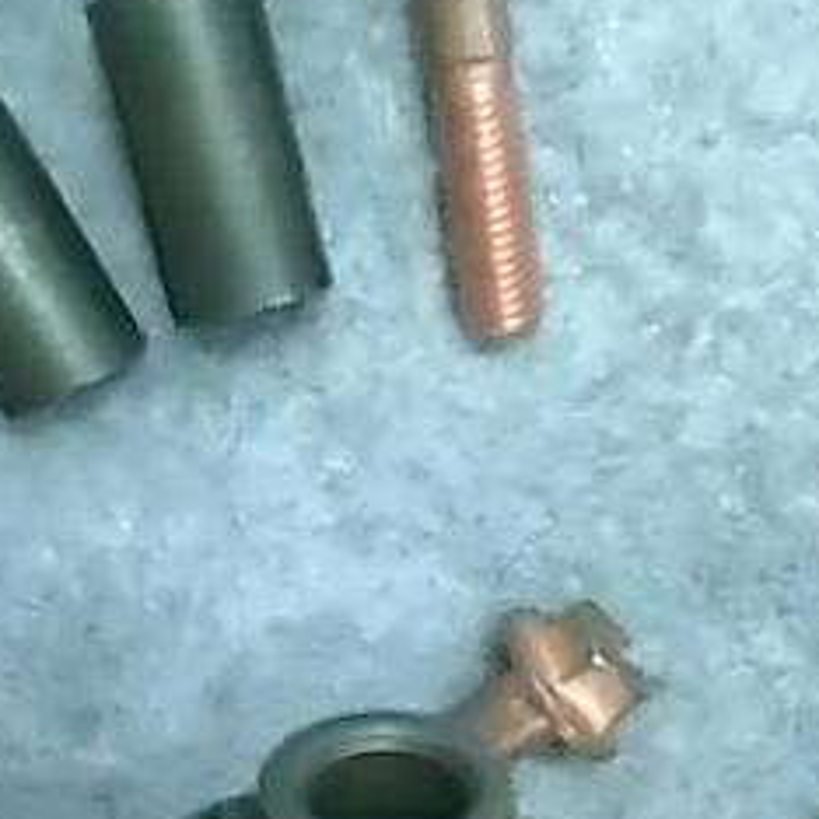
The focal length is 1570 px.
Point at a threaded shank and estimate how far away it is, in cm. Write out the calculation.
Location: (481, 127)
Edge pixels: (472, 62), (504, 337)
Size in pixels = sqrt((504 - 472)**2 + (337 - 62)**2) = 277 px
Actual size ~ 2.9 cm
Distance from the camera = focal length * actual size / size in pixels = 1570 * 2.9 / 277 = 16.4 cm
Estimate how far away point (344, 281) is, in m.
0.18
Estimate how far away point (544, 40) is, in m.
0.17
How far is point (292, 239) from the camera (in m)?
0.16
